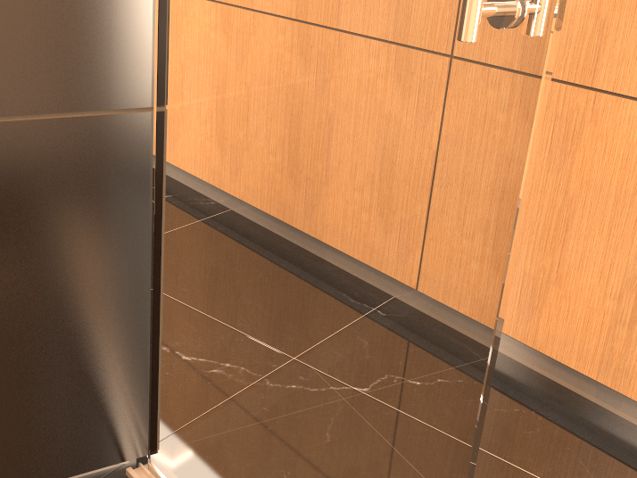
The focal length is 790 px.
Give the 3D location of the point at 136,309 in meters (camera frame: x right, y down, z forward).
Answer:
(-0.41, 0.16, 1.78)

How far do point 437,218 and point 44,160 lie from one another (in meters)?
0.83

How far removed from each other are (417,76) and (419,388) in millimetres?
465

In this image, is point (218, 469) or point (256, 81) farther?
point (218, 469)

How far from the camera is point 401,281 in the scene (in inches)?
47.0

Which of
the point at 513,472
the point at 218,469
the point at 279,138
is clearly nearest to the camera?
the point at 279,138

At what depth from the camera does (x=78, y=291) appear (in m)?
1.69

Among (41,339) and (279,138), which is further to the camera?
(41,339)

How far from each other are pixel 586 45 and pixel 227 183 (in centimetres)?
123

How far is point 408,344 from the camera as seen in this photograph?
1.21 metres

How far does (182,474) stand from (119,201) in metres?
0.66

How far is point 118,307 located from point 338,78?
833 mm

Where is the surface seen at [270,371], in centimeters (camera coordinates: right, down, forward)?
(-9, 25, 149)

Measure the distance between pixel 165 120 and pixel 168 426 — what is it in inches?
28.5

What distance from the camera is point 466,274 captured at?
3.61ft

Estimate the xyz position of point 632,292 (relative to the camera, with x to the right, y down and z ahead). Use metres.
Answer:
(0.87, 0.15, 2.25)

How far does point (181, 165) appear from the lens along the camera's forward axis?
1574 mm

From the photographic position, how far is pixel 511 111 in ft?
3.25

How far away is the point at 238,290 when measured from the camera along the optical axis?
152 cm

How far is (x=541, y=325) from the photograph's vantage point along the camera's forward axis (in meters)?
2.49

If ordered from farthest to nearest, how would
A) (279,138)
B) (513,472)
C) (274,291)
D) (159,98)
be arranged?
(513,472)
(159,98)
(274,291)
(279,138)

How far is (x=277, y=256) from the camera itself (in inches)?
55.2

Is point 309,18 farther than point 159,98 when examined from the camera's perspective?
No
